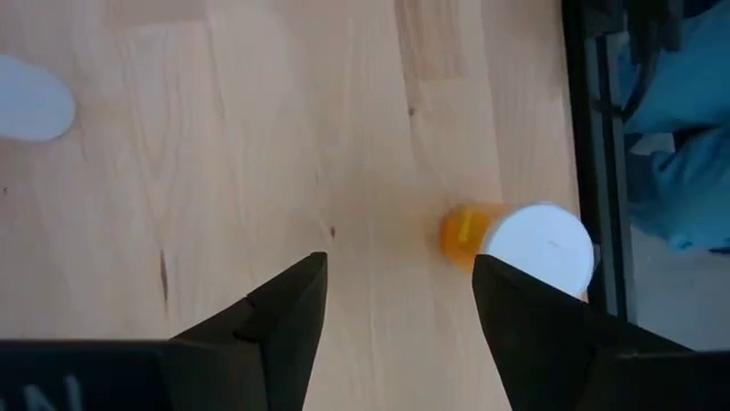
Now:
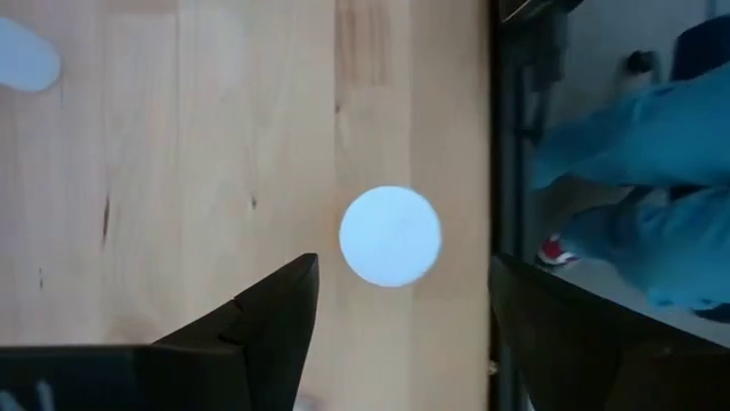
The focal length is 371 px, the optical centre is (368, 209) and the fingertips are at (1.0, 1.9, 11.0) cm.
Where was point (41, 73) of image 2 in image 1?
[52, 117]
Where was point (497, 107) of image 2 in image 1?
[580, 85]
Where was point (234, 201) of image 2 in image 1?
[309, 235]
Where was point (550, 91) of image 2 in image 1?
[648, 64]
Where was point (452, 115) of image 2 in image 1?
[534, 100]
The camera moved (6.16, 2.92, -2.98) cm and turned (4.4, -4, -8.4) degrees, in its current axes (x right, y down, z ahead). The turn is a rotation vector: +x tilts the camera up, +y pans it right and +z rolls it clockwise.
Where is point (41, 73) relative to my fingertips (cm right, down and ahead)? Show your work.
Match in image 1: (52, 117)
Lens distortion: small
With the camera's turn undone = (52, 117) rotated by (-4.4, 4, 8.4) degrees = (113, 111)
Shift in x = 113 - 41 = 72 px
Pixels from centre = 113 - 368 = -255 px
Depth = (focal length * move right - pixels from centre * move ahead) / shift = (371 * 6.16 - (-255) * (-2.98)) / 72 = (2285.36 - 759.9) / 72 = 1525.46 / 72 = 21.2 cm
Right of the camera ≈ -18.9 cm
Down from the camera ≈ -7.9 cm
From the fingertips = (right, down, depth) - fingertips = (-18.9, -7.9, 21.2) - (1.0, 1.9, 11.0) = (-19.9, -9.8, 10.2) cm
Is that point where the fingertips would close? no
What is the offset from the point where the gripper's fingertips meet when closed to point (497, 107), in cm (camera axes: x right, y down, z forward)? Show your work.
Match in image 1: (580, 85)
Lens distortion: small
With the camera's turn undone = (580, 85) rotated by (-4.4, 4, 8.4) degrees = (626, 146)
Shift in x = 626 - 497 = 129 px
Pixels from centre = 626 - 368 = 258 px
Depth = (focal length * move right - pixels from centre * move ahead) / shift = (371 * 6.16 - 258 * (-2.98)) / 129 = (2285.36 - (-768.84)) / 129 = 3054.2 / 129 = 23.7 cm
Right of the camera = (x - centre x) * depth / focal length = (497 - 368) * 23.7 / 371 = 8.2 cm
Down from the camera = (y - centre y) * depth / focal length = (107 - 209) * 23.7 / 371 = -6.5 cm
From the fingertips = (right, down, depth) - fingertips = (8.2, -6.5, 23.7) - (1.0, 1.9, 11.0) = (7.2, -8.4, 12.7) cm
Is that point where the fingertips would close? no
